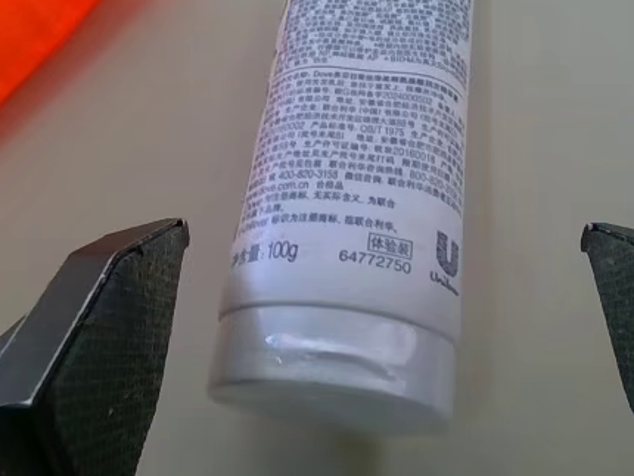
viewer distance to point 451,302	0.104 m
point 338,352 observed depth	0.093 m
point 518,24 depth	0.161 m
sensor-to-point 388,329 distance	0.095 m
